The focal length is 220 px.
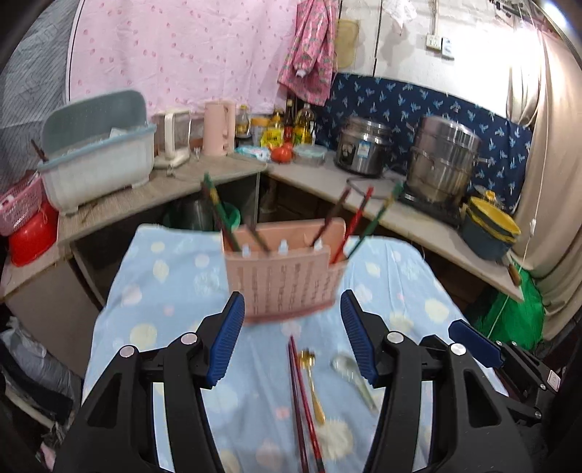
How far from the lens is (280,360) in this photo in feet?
0.96

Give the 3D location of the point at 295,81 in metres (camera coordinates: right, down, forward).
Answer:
(0.023, -0.863, 1.035)

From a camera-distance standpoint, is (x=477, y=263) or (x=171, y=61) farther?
(x=171, y=61)

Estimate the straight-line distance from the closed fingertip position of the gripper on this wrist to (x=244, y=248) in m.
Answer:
0.21

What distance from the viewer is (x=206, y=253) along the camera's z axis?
44.0cm

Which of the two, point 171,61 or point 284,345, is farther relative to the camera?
point 171,61

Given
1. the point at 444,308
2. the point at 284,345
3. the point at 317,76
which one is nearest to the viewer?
the point at 284,345

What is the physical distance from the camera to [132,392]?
0.04 meters

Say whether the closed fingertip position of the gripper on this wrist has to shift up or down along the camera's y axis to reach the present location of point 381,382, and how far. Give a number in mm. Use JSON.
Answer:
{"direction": "down", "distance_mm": 18}

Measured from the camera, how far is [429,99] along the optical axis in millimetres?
800

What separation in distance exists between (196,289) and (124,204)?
0.35 metres

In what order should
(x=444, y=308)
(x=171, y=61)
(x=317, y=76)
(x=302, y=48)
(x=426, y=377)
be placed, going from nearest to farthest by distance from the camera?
(x=426, y=377) < (x=444, y=308) < (x=171, y=61) < (x=302, y=48) < (x=317, y=76)

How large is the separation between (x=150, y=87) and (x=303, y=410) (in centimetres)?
103.6

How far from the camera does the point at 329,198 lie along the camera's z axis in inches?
29.26

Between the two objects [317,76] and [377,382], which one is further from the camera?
[317,76]

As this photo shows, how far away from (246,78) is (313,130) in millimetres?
473

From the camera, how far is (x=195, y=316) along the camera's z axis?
0.33 m

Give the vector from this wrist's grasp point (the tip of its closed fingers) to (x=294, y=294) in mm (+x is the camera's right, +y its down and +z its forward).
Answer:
(4, 51, 196)

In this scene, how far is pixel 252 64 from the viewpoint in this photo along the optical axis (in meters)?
0.92

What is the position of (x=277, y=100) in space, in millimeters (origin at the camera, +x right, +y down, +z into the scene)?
(-83, -802, 1145)

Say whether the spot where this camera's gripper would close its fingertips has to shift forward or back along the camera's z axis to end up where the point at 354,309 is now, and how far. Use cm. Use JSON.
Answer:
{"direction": "back", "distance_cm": 3.1}

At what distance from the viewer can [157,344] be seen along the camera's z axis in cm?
27.0

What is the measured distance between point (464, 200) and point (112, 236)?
1559 millimetres

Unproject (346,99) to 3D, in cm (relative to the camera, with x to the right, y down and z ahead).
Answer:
(31.6, -78.6, 108.7)

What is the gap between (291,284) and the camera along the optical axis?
310 mm

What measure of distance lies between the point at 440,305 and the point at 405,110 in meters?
0.98

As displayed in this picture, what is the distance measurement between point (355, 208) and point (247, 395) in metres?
0.61
